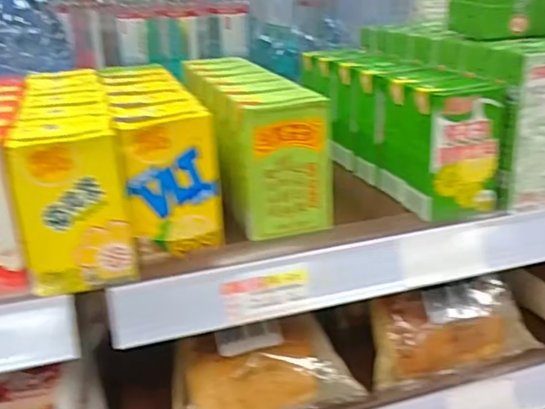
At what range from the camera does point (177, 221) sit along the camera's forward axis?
1.372 ft

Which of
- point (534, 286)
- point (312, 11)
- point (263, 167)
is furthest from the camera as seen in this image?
point (312, 11)

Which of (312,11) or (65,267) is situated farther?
(312,11)

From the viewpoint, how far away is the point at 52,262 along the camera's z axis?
380 mm

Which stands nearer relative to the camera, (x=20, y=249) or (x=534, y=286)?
(x=20, y=249)

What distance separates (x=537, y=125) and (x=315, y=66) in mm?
251

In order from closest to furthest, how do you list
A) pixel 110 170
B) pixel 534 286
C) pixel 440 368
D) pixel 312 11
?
pixel 110 170, pixel 440 368, pixel 534 286, pixel 312 11

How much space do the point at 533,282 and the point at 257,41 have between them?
0.441 m

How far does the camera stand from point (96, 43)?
2.439 feet

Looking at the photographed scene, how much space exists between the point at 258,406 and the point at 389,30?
16.11 inches

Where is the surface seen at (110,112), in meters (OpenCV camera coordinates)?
(-0.116, -0.066, 0.413)

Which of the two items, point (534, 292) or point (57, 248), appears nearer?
point (57, 248)

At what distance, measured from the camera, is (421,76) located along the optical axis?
0.492m

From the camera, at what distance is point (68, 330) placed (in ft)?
1.258

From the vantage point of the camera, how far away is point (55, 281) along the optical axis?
385mm

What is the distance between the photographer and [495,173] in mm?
474

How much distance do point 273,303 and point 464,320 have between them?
216 millimetres

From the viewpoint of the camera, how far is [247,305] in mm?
418

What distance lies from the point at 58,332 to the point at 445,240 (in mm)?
297

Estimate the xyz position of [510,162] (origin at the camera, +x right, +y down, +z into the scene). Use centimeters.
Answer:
(19.2, -3.4, 46.6)

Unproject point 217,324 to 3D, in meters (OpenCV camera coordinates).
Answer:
(-0.040, 0.086, 0.414)

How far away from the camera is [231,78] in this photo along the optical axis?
0.521 metres

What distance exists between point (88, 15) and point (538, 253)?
1.924 ft
